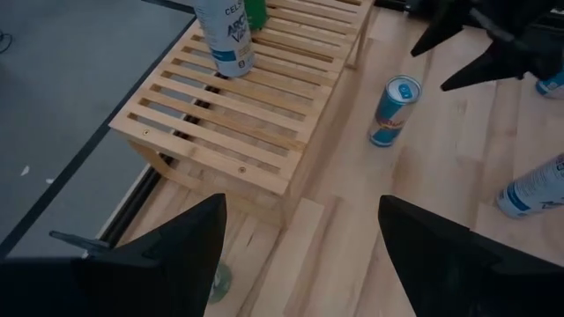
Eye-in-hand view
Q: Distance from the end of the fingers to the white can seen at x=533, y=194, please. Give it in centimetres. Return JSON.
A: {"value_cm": 45}
